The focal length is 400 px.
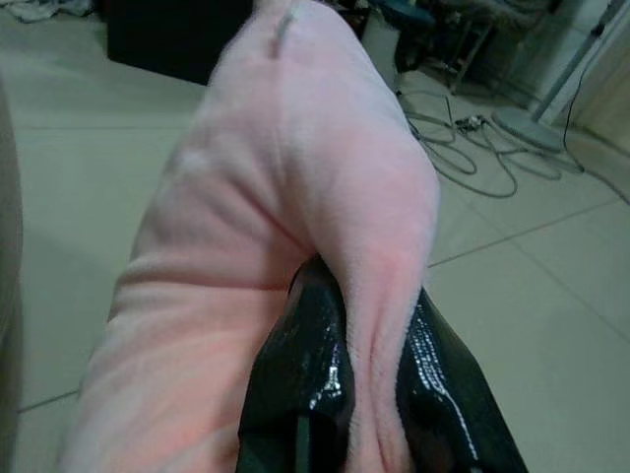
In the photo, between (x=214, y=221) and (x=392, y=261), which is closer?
(x=392, y=261)

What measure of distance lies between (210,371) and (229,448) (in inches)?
0.88

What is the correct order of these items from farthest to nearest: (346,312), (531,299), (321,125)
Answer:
(531,299)
(321,125)
(346,312)

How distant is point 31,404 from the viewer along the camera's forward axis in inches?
17.01

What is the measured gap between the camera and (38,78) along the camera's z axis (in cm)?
89.3

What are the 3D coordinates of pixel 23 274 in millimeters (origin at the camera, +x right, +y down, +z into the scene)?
(-392, 47, 530)

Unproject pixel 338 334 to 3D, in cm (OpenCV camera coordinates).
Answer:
(0.3, 1.5, 6.2)

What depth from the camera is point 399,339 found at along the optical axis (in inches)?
2.43

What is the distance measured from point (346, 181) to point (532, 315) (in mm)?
881

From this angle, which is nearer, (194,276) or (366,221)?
(366,221)

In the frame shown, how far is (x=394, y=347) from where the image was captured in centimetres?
6.1

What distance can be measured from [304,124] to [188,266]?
53mm

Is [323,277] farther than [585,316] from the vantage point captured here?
No

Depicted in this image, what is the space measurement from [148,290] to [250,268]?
0.116 ft

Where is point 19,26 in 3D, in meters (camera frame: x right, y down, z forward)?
(-0.786, -0.558, 1.051)

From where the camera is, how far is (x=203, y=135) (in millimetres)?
131

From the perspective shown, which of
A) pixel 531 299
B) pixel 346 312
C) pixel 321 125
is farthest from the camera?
pixel 531 299

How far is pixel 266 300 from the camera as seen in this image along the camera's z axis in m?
0.112

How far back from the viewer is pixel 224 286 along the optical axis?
0.379ft

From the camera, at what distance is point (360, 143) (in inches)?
3.76

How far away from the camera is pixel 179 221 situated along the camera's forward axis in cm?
12.4

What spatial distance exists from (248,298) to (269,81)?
0.229 ft
